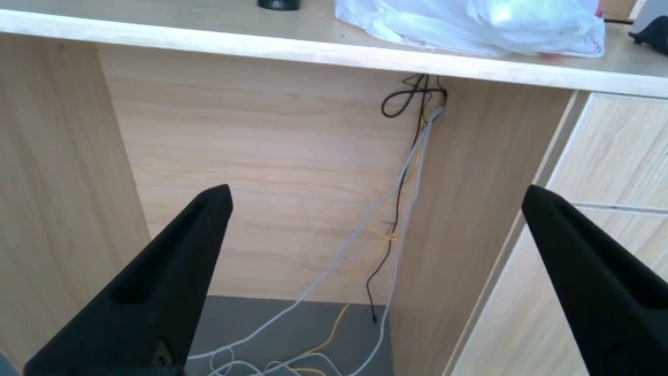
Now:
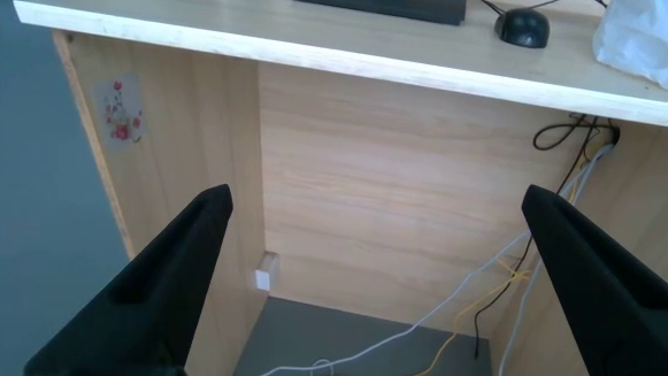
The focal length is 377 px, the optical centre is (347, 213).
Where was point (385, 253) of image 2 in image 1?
[272, 234]
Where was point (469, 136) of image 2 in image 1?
[323, 110]
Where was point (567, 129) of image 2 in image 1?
[407, 95]
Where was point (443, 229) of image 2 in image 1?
[320, 203]
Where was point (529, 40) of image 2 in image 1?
[278, 4]
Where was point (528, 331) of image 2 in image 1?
[407, 290]
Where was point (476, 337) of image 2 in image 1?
[371, 304]
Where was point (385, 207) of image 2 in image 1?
[261, 188]
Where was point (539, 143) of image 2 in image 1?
[387, 110]
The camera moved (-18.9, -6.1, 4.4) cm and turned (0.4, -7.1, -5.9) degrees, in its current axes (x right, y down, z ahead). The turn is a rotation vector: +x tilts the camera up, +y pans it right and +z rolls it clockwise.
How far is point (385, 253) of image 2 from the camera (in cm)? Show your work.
Same point in image 1: (272, 234)
Lens distortion: small
With the camera's turn undone = (272, 234) rotated by (-0.4, 7.1, 5.9) degrees = (318, 231)
Parallax in x = 318 - 385 = -67 px
Pixels from centre = 318 - 347 = -29 px
Depth = (focal length × move right - pixels from centre × move ahead) / parallax = (377 × (-18.9) - (-29) × 4.4) / (-67) = (-7125.3 - (-127.6)) / (-67) = -6997.7 / (-67) = 104.4 cm
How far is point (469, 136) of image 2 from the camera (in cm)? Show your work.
Same point in image 1: (323, 110)
Lens distortion: small
With the camera's turn undone = (323, 110) rotated by (-0.4, 7.1, 5.9) degrees = (380, 113)
Parallax in x = 380 - 469 = -89 px
Pixels from centre = 380 - 347 = 33 px
Depth = (focal length × move right - pixels from centre × move ahead) / parallax = (377 × (-18.9) - 33 × 4.4) / (-89) = (-7125.3 - 145.2) / (-89) = -7270.5 / (-89) = 81.7 cm
